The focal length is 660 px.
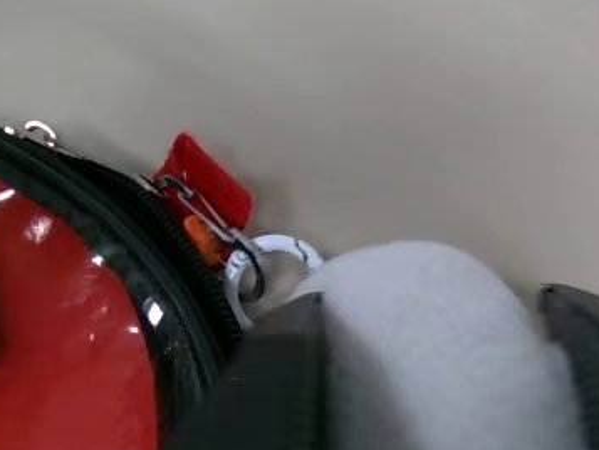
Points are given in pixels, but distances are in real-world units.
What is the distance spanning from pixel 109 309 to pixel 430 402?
68 mm

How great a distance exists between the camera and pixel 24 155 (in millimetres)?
129

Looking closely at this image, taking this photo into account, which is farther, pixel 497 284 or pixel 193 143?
pixel 193 143

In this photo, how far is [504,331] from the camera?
3.28 inches

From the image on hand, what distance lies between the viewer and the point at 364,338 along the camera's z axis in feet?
0.282

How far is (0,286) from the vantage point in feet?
0.424

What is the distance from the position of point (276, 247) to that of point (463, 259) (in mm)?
43

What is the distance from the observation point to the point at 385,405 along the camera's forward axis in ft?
0.260

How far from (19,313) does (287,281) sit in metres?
0.050

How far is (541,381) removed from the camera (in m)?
0.079

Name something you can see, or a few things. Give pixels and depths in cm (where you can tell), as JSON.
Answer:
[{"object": "small metal ring", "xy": [270, 259]}, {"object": "white fluffy pompom", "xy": [423, 403], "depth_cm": 7.7}]

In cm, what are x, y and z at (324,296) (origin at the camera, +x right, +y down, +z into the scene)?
(0.4, 1.0, 9.5)

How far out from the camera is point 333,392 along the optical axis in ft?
0.269

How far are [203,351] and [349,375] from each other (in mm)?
29

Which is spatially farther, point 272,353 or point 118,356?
point 118,356

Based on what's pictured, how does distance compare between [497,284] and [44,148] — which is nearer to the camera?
[497,284]

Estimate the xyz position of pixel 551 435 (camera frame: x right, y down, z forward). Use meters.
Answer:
(0.030, 0.025, 0.075)

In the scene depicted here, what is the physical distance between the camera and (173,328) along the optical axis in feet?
0.365
